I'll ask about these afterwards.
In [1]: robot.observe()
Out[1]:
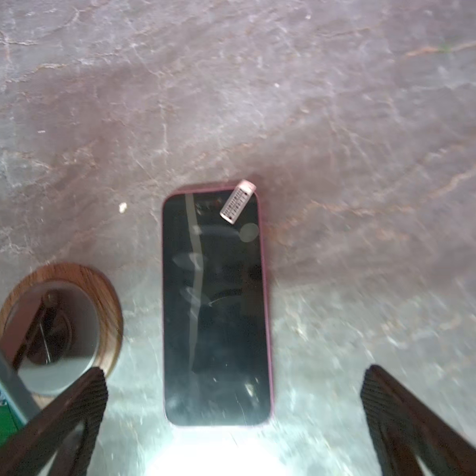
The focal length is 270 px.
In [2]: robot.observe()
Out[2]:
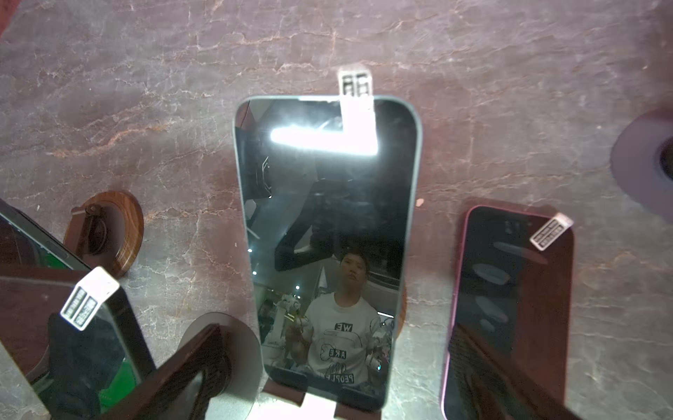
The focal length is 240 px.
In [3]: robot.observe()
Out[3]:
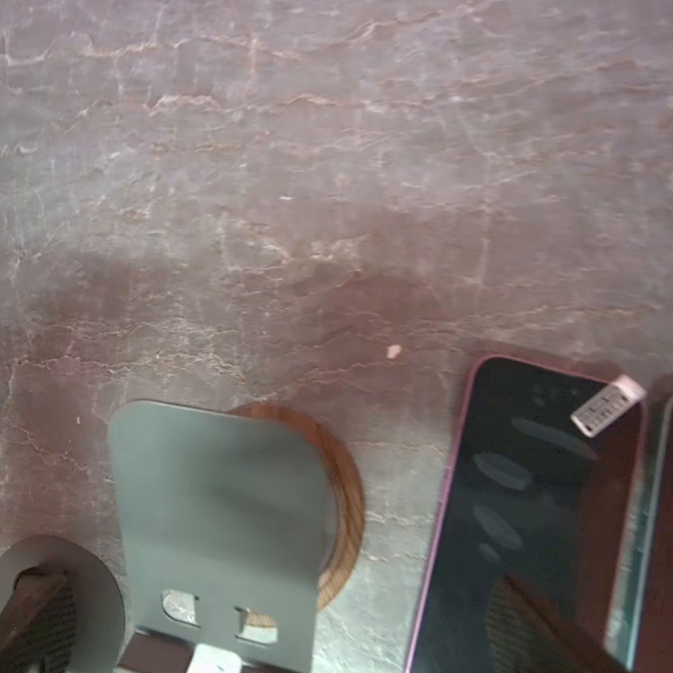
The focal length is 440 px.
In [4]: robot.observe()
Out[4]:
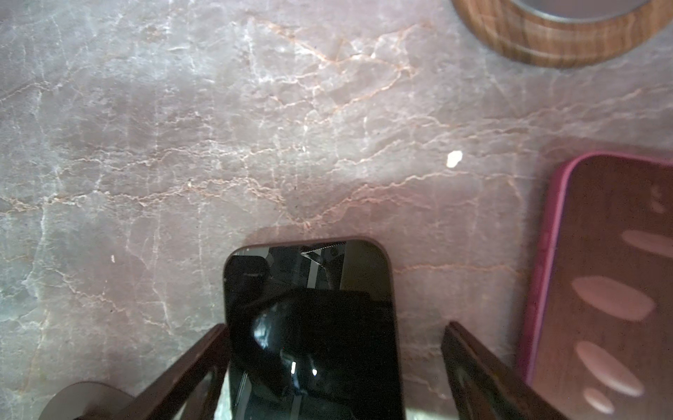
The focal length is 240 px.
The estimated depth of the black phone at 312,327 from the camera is 94 mm.
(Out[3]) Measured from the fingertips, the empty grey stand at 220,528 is 40 mm away.
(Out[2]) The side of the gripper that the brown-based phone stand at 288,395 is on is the left.
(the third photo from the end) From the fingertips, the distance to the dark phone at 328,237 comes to 38 mm.
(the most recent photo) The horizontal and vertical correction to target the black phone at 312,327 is 7 mm to the left and 4 mm up.
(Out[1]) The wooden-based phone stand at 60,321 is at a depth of 183 mm.
